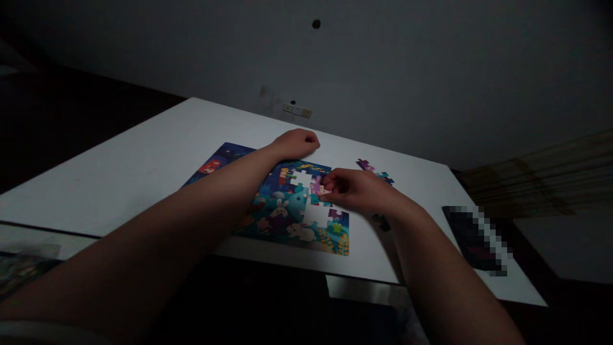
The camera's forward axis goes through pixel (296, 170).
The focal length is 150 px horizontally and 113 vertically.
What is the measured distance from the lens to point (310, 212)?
10.98 inches

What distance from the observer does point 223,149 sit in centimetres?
32.6

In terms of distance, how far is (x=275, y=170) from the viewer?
32.3 cm

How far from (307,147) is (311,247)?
0.816 ft

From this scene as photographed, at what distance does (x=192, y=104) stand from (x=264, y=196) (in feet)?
1.316

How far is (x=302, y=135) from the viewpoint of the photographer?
322 millimetres

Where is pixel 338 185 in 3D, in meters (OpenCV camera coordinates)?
(0.087, 0.041, 0.310)

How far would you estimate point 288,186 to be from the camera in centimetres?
30.5

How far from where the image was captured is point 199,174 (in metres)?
0.276

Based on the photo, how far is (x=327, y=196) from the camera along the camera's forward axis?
0.941 feet

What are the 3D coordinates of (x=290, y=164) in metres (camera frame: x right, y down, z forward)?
(-0.016, -0.019, 0.347)

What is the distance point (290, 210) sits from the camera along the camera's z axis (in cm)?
27.2

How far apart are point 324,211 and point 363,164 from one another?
0.220 metres

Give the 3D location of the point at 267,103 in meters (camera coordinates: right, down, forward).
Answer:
(-0.238, -0.719, 1.205)

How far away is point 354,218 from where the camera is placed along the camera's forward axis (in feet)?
0.966

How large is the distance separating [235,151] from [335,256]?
0.327 m

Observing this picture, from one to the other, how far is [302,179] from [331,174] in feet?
0.218

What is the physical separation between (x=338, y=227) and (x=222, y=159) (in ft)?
0.949
